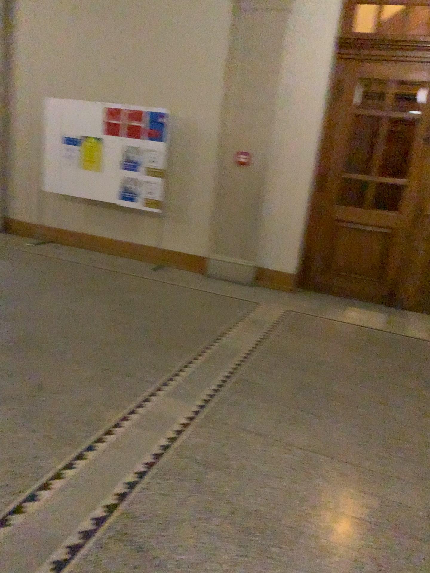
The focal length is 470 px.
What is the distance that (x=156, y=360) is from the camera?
3.42 meters

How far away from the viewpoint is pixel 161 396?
2928 mm

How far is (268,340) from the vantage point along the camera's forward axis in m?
4.05

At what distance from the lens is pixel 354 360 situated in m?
3.87

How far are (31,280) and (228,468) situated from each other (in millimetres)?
3369

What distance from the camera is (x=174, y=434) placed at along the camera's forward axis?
2.55m

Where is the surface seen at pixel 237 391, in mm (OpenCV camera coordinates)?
(152, 728, 3098)

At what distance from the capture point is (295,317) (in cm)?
473

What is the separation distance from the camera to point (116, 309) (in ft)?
14.3

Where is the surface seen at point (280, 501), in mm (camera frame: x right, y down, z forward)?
(292, 981, 2104)

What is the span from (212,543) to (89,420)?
1016 mm

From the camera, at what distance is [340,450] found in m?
2.57

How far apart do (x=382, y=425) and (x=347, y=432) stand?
294 millimetres

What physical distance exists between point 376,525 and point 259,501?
1.64 ft

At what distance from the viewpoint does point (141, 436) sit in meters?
2.48

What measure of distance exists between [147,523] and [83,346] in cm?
179

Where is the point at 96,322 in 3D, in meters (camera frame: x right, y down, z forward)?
(-0.99, 0.35, 3.98)

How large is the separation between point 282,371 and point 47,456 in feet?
5.89
